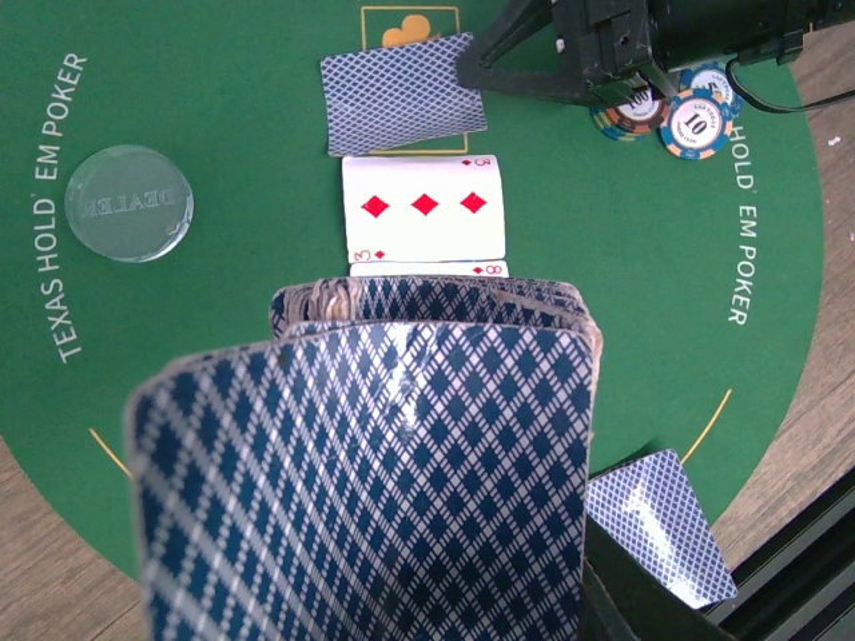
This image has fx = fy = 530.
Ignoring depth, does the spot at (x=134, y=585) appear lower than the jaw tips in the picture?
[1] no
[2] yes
2
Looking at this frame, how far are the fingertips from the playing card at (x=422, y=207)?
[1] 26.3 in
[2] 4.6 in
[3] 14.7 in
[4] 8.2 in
4
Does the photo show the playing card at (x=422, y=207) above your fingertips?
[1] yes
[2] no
1
